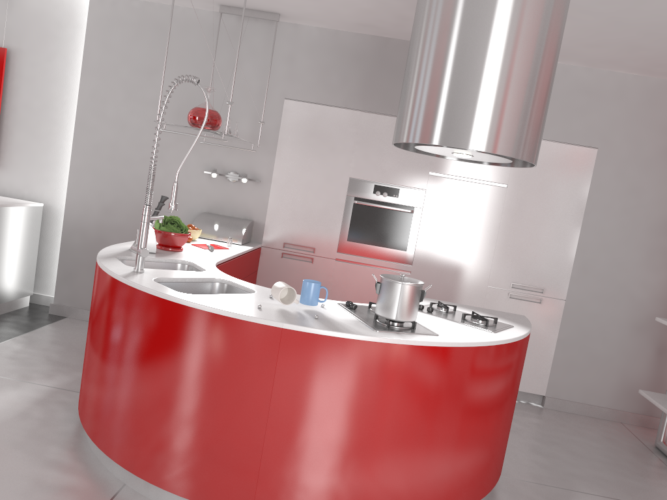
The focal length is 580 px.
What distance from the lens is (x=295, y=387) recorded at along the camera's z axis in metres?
2.20

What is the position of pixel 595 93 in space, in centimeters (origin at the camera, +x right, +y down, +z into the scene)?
(195, -116, 429)

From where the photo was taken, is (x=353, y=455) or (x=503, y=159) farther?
(x=503, y=159)

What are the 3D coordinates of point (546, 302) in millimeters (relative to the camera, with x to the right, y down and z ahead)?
(1645, 404, 4455)

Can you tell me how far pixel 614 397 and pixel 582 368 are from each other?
336mm

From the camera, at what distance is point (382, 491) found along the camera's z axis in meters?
2.31

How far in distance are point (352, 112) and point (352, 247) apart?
3.42ft

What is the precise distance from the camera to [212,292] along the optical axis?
9.33 ft

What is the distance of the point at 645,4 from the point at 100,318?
3112mm

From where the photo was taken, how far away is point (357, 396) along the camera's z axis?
7.29ft

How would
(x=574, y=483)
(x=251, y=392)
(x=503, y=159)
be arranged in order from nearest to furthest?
(x=251, y=392), (x=503, y=159), (x=574, y=483)

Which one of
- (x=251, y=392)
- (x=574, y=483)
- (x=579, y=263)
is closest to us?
(x=251, y=392)

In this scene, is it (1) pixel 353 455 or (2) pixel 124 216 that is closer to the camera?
(1) pixel 353 455

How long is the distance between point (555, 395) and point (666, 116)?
7.40 feet

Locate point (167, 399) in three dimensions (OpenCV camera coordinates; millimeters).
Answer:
(-670, 602, 2326)

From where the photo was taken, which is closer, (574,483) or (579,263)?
(574,483)

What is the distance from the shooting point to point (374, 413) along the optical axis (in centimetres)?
225

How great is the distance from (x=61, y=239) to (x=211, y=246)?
164cm

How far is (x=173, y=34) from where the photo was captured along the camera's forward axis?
450cm

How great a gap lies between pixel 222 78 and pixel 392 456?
327 centimetres

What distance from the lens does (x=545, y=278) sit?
4.44m

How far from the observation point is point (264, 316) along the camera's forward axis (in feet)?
7.34

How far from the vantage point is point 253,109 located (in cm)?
451
